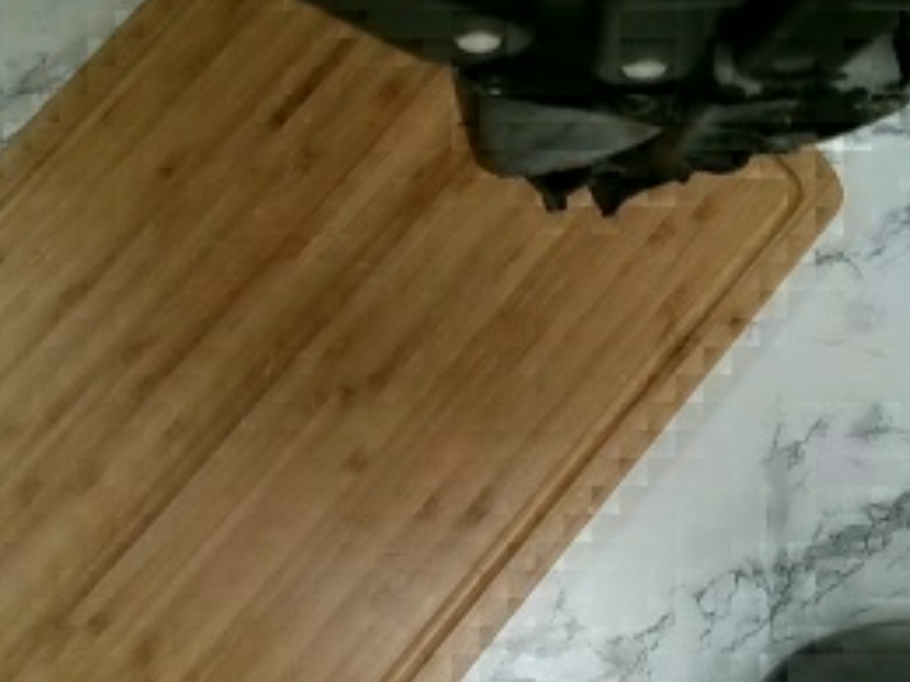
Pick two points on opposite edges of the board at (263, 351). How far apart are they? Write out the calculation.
True size ≈ 29.5 cm
Edges: (10, 148), (542, 575)
Size in pixels = √((542 - 10)² + (575 - 148)²) = 682 px
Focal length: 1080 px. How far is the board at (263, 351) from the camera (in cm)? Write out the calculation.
Distance from the camera = focal length · true size / size in pixels = 1080 · 29.5 / 682 = 46.7 cm
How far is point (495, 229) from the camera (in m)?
0.458
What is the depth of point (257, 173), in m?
0.466
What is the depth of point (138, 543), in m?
0.438
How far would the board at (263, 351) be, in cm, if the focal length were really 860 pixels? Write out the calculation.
Distance from the camera = focal length · true size / size in pixels = 860 · 29.5 / 682 = 37.2 cm
